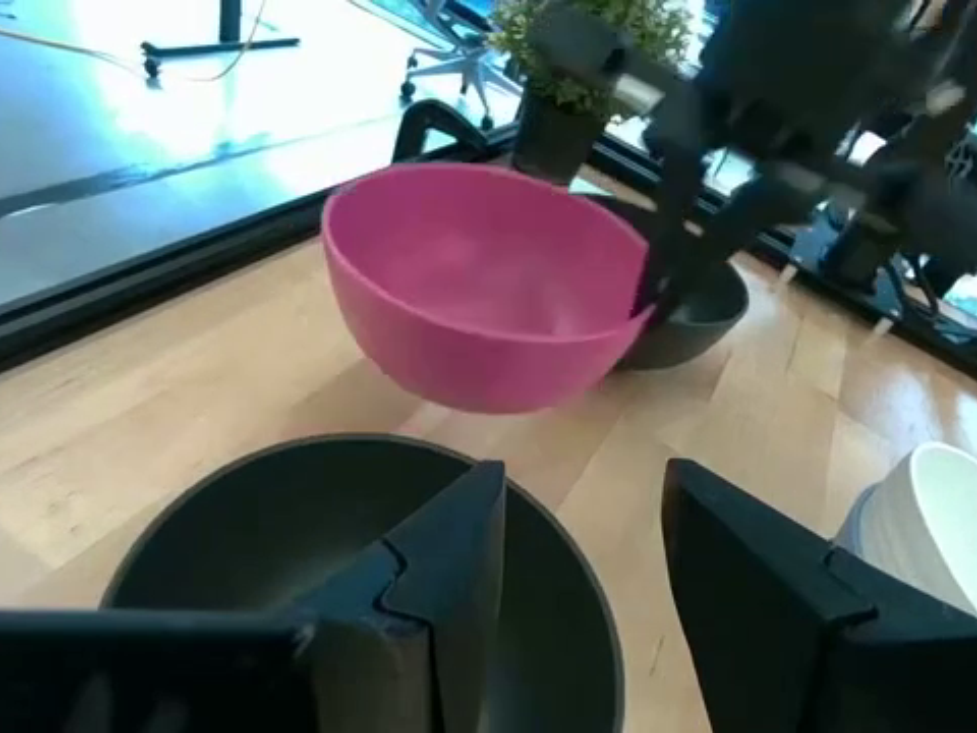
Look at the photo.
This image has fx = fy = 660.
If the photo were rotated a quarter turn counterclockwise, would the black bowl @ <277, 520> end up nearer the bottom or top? bottom
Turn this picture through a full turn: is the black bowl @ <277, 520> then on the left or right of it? left
